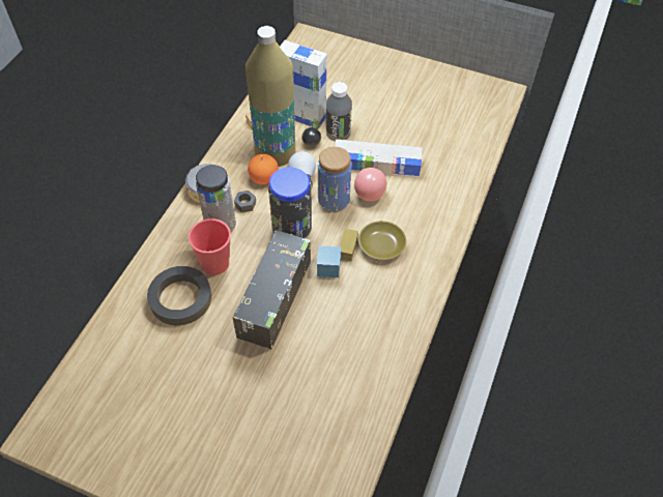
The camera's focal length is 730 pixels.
As seen in the photo, which lies farther from the camera: point x=144, y=385 or the bottle at x=339, y=113?
=> The bottle at x=339, y=113.
Estimate depth: the jar at x=334, y=178. Measure in m.
=> About 1.37m.
Estimate the distance from the camera to the ball at x=370, y=184. Measure in m.
=> About 1.43m.
Depth comparison between the block at x=348, y=243 and point x=24, y=318: which is farther?
=> Point x=24, y=318.
Let me know whether point x=235, y=262 is farther from the camera than 2m.
=> Nope.
Quick one: depth of point x=473, y=271 (m)?
=> About 2.13m.
What's the z-distance of point x=264, y=156 from the camera (m)?
=> About 1.47m.
Along the viewing direction, how far away is point x=508, y=117 (m)?
=> About 1.62m.
